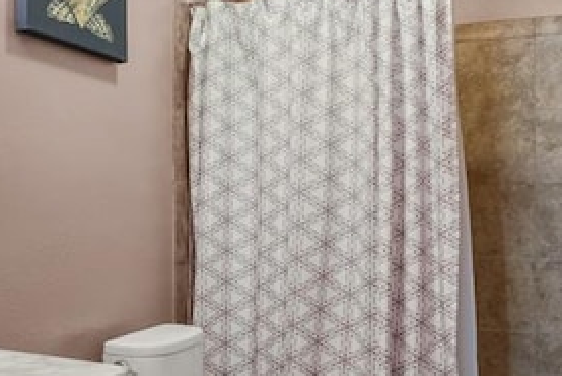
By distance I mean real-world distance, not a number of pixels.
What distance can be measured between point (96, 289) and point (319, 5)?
3.90 feet

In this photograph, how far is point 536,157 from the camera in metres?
2.67

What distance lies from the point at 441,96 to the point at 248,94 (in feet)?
2.14

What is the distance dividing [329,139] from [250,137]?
0.29 m

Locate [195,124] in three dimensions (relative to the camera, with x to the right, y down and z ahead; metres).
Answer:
(-0.31, -0.23, 2.33)

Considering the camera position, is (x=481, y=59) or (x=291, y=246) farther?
(x=481, y=59)

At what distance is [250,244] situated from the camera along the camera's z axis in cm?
223

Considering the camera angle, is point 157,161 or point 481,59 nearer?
point 157,161

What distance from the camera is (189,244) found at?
236 centimetres

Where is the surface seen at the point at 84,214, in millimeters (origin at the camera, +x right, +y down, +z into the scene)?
(-572, 77, 1818)

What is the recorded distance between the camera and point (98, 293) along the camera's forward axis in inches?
73.1

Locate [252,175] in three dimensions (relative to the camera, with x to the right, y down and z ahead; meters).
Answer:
(-0.11, -0.04, 2.25)

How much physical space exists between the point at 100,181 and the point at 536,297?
5.82ft

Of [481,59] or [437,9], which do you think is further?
[481,59]

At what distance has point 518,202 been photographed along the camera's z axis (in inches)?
106

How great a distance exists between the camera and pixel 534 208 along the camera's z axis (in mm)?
2662

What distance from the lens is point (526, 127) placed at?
8.81ft

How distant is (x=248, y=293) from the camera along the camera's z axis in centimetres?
221

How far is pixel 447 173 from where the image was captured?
203 centimetres

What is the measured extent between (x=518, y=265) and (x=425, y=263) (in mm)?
811

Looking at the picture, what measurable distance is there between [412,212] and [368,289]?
0.92ft
